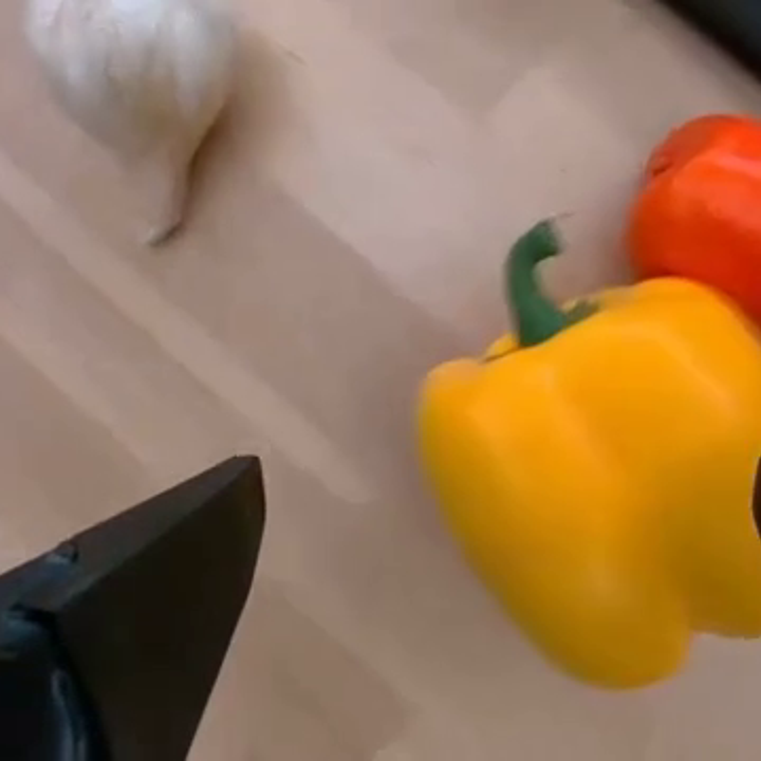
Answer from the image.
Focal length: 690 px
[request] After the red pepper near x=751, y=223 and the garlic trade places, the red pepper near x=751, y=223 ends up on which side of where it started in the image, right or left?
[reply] Left.
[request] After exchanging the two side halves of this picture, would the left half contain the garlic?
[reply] No.
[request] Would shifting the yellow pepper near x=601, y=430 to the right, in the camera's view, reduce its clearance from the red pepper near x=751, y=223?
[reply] Yes.
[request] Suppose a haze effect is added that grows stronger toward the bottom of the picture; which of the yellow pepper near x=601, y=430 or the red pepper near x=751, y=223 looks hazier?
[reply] The yellow pepper.
